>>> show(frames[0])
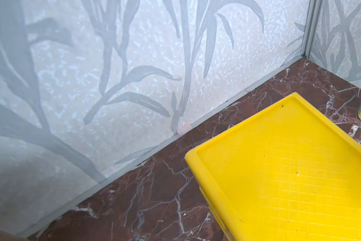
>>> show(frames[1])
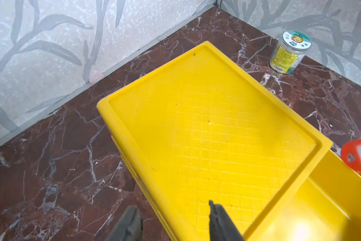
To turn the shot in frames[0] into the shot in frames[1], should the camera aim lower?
Yes.
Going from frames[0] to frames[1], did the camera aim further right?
Yes.
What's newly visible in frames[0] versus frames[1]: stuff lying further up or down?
Up.
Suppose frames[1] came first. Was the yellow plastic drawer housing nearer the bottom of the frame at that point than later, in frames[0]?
No.
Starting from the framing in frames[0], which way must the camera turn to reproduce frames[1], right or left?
Right.
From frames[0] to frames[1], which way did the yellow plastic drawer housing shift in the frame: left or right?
Left.
